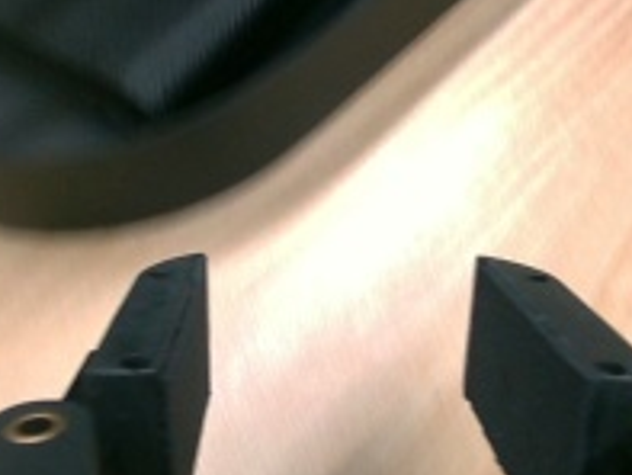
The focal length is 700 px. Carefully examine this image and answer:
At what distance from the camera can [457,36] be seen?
19.5 centimetres

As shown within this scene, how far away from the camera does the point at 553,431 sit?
0.255 feet

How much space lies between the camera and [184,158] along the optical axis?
0.155 metres

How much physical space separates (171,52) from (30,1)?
4.8cm

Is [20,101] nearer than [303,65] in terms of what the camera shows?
No

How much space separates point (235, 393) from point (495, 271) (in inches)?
2.75

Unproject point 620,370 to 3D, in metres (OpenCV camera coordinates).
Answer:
(0.032, 0.014, 0.074)

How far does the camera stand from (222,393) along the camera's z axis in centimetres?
14.5

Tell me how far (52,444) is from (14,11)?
6.17 inches

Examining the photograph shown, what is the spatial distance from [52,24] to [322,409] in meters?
0.121

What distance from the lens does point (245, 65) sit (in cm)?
18.1

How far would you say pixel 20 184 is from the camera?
151mm

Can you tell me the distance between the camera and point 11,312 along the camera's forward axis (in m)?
0.159

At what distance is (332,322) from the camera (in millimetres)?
152

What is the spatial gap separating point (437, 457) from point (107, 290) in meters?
0.083

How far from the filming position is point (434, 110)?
0.596 feet

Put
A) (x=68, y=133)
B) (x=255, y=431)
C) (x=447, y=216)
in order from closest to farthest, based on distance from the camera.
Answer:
(x=255, y=431), (x=447, y=216), (x=68, y=133)

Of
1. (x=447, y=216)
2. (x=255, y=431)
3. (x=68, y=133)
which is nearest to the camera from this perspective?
(x=255, y=431)

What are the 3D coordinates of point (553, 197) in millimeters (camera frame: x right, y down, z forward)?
(55, -9, 165)

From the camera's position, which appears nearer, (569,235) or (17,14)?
(569,235)

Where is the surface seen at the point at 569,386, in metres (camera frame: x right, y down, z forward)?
(0.027, 0.016, 0.075)

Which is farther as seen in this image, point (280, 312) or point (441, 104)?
point (441, 104)

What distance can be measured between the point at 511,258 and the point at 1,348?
0.117 m
